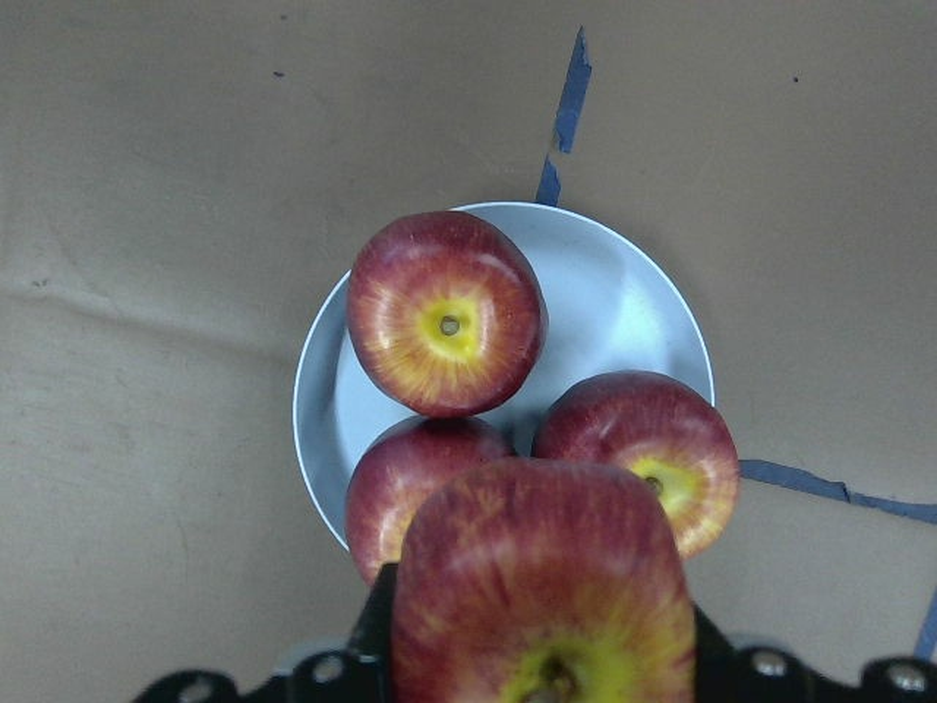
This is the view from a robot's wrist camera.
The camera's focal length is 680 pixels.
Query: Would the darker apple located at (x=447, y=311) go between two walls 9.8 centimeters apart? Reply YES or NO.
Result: YES.
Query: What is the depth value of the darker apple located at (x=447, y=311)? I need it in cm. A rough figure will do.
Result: 24 centimeters.
